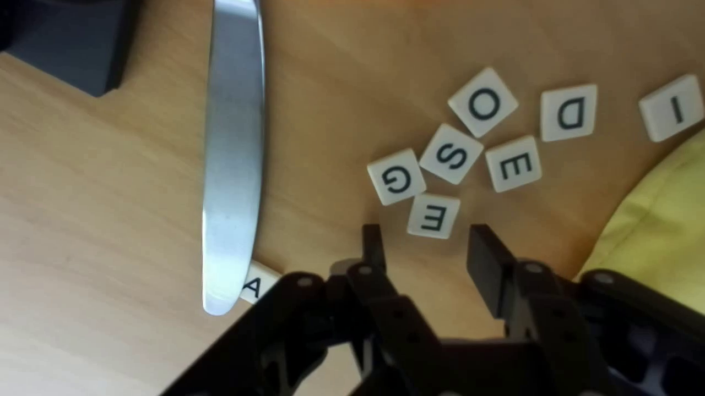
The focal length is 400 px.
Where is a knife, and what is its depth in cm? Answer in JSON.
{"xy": [236, 72], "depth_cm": 13.7}
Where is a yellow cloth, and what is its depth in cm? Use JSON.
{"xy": [650, 246], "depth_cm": 15.4}
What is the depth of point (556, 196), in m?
0.164
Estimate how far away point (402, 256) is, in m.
0.176
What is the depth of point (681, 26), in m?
0.135
